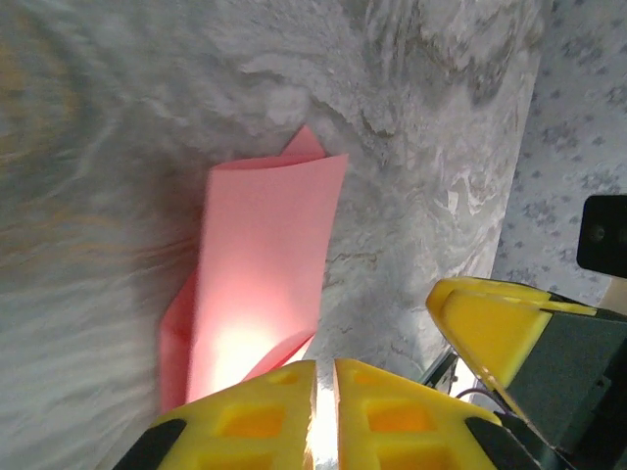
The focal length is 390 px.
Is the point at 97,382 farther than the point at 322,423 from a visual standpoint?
No

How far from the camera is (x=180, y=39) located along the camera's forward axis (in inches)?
4.47

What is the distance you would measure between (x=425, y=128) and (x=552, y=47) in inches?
16.27

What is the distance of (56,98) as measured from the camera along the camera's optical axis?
0.306ft

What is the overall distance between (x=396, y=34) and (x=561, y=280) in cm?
55.6

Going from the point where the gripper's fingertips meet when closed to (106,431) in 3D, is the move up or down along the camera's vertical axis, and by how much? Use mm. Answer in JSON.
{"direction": "down", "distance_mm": 32}

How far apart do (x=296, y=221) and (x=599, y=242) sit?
0.16m

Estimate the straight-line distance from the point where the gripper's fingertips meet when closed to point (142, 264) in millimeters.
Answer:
70

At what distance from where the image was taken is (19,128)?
0.09 metres

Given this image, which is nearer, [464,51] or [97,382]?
[97,382]

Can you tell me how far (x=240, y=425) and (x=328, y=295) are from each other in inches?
5.90

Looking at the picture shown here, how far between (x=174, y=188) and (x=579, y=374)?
17.0 centimetres

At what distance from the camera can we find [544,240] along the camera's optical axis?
23.75 inches

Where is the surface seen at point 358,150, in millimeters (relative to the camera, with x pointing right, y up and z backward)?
(21, 45, -204)

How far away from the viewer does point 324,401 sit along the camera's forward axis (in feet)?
0.83

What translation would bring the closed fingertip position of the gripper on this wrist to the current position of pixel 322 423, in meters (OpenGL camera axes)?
(0.002, -0.092, -0.165)

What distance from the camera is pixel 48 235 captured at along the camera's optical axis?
3.93 inches

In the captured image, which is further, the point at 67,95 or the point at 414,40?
the point at 414,40

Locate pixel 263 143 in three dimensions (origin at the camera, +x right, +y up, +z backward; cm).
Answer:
(-2.2, 3.6, -15.0)

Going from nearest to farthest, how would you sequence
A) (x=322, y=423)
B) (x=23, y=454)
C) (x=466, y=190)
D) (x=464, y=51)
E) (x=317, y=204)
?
(x=23, y=454), (x=317, y=204), (x=322, y=423), (x=464, y=51), (x=466, y=190)

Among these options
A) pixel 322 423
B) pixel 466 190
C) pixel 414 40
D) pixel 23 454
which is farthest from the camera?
pixel 466 190

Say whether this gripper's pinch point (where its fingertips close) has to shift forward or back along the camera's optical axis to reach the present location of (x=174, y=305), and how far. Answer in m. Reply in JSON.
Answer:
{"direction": "forward", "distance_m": 0.044}

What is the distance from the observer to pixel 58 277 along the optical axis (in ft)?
0.34

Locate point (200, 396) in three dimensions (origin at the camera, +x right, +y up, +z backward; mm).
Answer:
(-46, -62, -148)

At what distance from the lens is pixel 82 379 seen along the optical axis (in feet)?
0.39

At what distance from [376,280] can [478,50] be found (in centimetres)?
20.0

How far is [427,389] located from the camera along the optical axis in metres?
0.07
